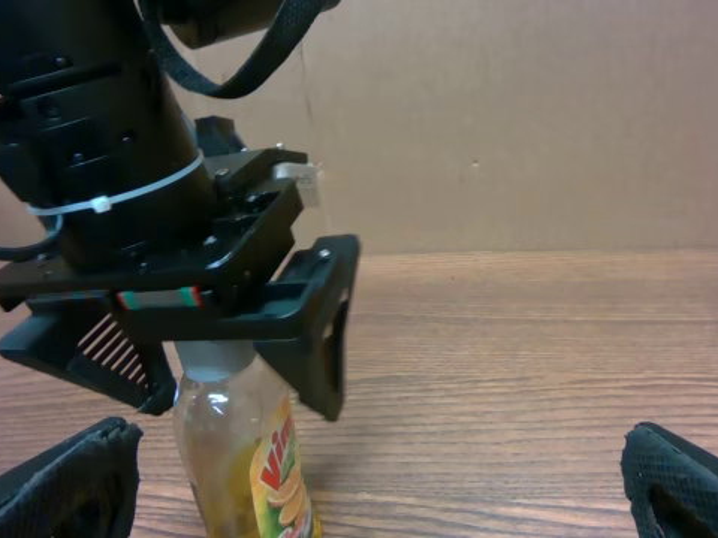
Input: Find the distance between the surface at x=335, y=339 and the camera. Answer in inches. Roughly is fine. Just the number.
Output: 8
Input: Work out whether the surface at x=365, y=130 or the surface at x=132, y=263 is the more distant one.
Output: surface at x=365, y=130
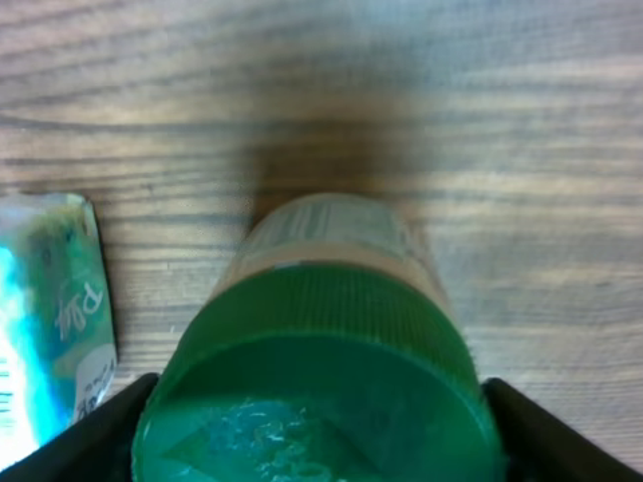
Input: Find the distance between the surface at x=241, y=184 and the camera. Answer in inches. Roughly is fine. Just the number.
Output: 6
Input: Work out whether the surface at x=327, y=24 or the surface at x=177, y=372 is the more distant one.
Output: surface at x=327, y=24
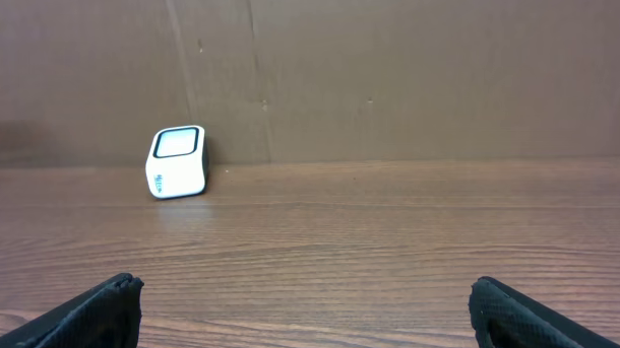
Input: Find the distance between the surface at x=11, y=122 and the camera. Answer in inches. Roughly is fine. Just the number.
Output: 28
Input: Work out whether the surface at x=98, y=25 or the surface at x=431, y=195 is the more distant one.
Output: surface at x=98, y=25
